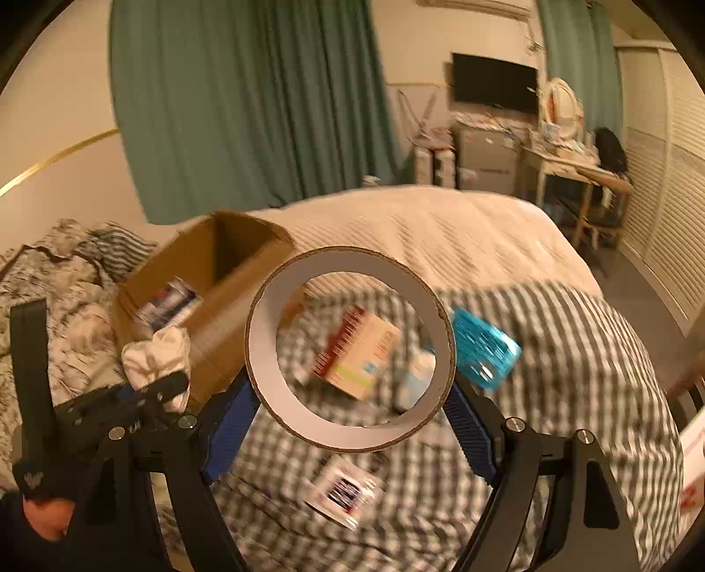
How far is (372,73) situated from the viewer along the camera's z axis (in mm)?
1604

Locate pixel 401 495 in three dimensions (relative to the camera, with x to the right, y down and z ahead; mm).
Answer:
(49, 204, 216)

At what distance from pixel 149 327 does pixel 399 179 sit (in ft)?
7.12

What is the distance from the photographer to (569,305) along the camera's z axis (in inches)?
10.16

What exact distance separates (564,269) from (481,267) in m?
0.21

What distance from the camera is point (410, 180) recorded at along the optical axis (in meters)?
1.97

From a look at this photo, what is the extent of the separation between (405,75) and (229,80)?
4.279 feet

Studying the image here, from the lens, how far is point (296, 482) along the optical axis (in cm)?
23.7

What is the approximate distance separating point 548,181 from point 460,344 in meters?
1.97

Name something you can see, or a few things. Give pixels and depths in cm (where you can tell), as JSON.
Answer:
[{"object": "wide tape roll", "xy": [264, 352]}, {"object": "box", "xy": [220, 334], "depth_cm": 30.3}, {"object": "cloth", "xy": [157, 357], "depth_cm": 17.3}, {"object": "small printed packet", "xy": [344, 489], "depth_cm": 22.4}]

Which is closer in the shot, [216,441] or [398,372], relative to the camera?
[216,441]

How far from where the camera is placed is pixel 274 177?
6.608ft

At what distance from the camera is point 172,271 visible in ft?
1.37

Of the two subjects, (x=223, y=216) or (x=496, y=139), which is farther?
(x=496, y=139)

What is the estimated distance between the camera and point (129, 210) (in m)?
0.77

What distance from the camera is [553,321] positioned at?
0.838 feet

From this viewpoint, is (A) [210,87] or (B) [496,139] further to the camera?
(B) [496,139]

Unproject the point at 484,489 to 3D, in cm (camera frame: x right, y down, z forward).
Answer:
(13.3, 19.9, 19.8)
